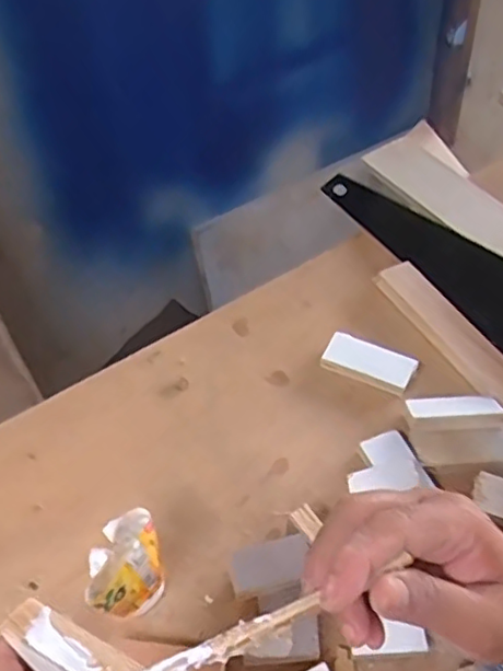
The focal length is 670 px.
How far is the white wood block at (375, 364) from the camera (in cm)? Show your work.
Edge pixels: (326, 346), (412, 379)
Real size ≈ 8.9 cm
Apparent size = √((412 - 326)² + (379 - 346)²) = 92 px
Distance = focal length · real size / apparent size = 670 · 8.9 / 92 = 64.8 cm
